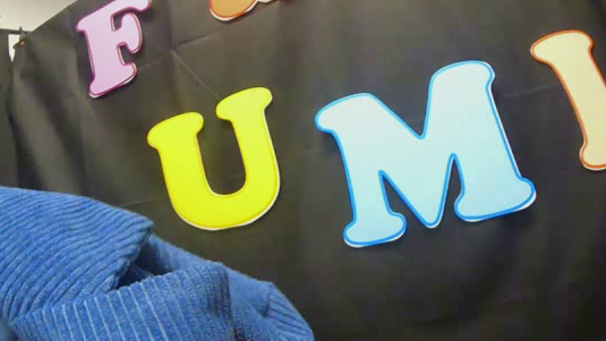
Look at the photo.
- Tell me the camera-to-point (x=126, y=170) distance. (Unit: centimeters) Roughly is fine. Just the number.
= 85
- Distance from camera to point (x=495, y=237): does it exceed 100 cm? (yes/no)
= No
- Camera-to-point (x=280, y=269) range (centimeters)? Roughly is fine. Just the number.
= 67
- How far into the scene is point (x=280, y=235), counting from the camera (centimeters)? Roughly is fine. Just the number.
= 68
